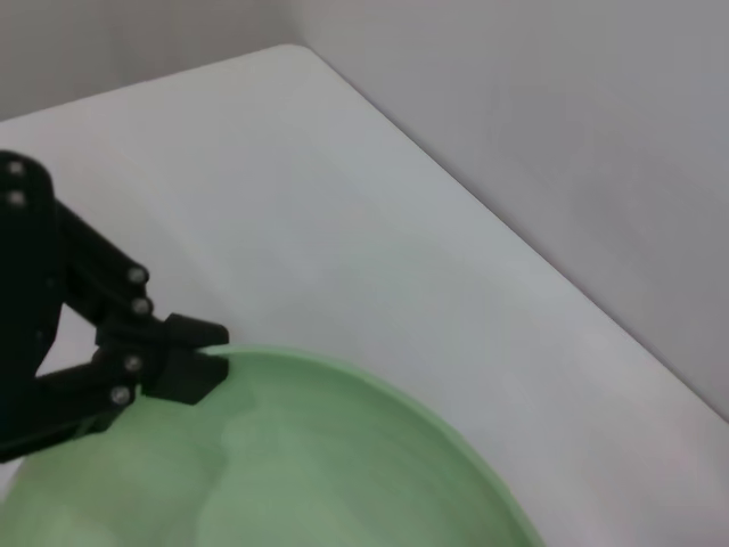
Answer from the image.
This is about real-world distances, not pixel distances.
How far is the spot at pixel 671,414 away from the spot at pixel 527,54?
25.2 cm
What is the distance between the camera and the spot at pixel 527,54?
46.6 cm
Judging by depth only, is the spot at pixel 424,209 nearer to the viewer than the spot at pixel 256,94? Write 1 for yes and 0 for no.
1
